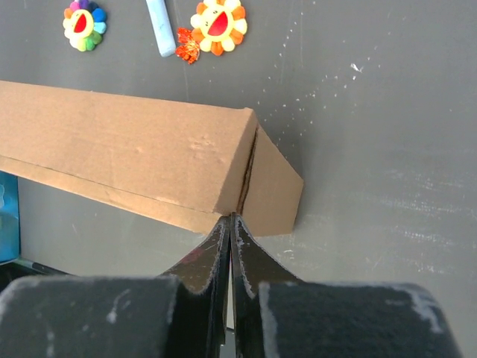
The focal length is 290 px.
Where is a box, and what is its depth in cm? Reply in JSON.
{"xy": [176, 163], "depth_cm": 14.8}
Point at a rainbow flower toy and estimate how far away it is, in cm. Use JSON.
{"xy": [85, 19], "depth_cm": 41.9}
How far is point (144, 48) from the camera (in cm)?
40.0
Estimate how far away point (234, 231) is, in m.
0.120
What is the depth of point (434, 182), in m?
0.274
